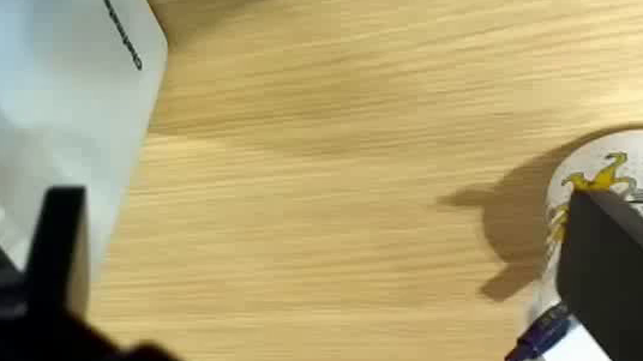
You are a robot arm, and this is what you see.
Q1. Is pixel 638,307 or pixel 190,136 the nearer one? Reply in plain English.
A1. Pixel 638,307 is closer to the camera.

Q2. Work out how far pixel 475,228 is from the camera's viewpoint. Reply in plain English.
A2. Looks like 47.2 cm.

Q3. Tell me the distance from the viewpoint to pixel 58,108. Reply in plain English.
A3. 29.7 cm from the camera.

